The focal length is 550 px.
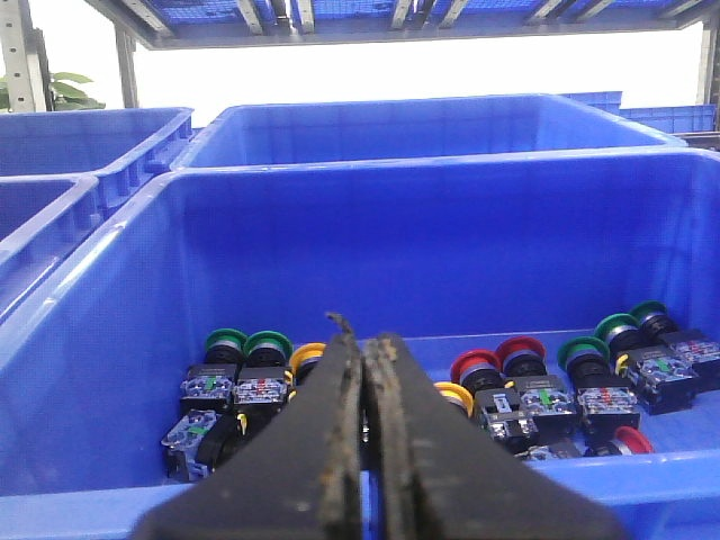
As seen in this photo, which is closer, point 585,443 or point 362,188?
point 585,443

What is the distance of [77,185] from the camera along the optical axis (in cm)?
39.8

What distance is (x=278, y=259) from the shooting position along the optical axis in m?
0.445

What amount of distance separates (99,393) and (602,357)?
1.086 ft

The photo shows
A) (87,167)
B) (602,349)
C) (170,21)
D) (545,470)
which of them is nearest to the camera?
(545,470)

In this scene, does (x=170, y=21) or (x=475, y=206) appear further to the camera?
(x=170, y=21)

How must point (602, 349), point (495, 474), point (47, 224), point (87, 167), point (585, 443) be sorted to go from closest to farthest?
point (495, 474), point (47, 224), point (585, 443), point (602, 349), point (87, 167)

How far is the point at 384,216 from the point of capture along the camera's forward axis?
435 mm

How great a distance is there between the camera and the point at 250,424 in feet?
1.222

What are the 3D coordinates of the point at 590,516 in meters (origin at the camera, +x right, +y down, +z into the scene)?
(0.024, 0.028, 0.058)

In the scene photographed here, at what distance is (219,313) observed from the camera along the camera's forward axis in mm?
456

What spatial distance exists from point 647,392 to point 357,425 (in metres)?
0.365

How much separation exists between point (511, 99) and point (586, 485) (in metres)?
0.664

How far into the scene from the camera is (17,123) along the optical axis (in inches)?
27.06

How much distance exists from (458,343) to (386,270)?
0.091 metres

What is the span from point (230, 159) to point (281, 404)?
0.341 m

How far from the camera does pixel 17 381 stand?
20.8 cm

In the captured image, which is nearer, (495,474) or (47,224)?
(495,474)

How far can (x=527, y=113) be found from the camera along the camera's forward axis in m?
0.743

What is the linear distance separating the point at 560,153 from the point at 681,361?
17.6 cm

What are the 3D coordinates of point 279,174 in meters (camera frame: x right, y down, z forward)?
(-0.062, -0.053, 0.418)

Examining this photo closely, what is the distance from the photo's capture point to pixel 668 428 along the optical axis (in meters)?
0.378

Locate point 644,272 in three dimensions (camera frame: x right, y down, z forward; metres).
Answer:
(0.238, 0.023, 0.468)
